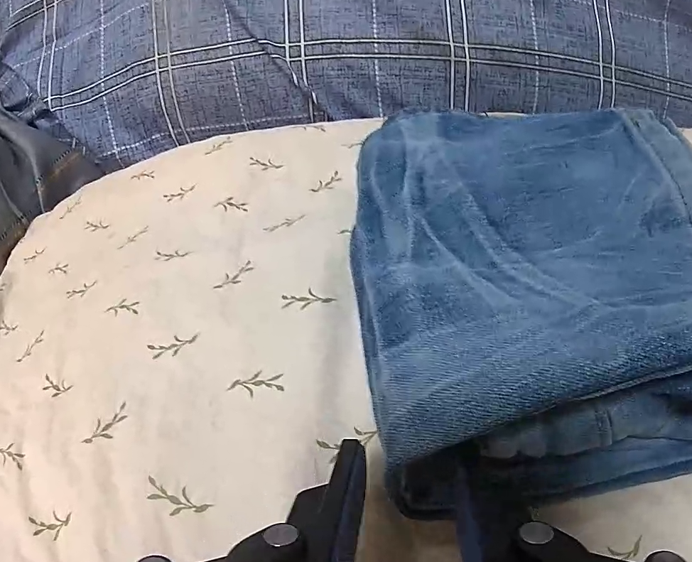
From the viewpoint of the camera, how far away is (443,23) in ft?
1.54

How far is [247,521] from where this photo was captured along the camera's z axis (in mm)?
171

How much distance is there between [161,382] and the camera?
23.0 cm

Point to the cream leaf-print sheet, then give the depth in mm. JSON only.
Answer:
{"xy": [150, 315], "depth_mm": 267}

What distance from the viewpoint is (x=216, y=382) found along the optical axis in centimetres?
22.4

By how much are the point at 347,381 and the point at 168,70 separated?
0.49 meters

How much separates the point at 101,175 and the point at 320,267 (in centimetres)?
45.0

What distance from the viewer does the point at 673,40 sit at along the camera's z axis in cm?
42.4

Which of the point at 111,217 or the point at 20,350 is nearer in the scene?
the point at 20,350

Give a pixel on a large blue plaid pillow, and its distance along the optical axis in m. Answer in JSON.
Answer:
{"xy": [399, 9], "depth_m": 0.467}

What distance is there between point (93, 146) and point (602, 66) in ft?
2.27

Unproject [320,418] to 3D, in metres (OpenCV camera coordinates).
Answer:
(-0.013, 0.064, 0.199)

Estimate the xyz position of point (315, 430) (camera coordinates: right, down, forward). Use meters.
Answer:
(-0.015, 0.068, 0.195)

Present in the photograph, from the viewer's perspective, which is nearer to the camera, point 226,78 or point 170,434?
point 170,434

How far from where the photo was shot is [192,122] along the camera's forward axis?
527mm

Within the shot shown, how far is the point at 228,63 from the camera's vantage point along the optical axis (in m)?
0.50

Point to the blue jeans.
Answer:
(549, 286)

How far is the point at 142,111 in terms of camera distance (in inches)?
20.27

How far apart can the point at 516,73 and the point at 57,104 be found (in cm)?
62.4

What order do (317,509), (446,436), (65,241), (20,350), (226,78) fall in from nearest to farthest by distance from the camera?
(317,509)
(446,436)
(20,350)
(65,241)
(226,78)
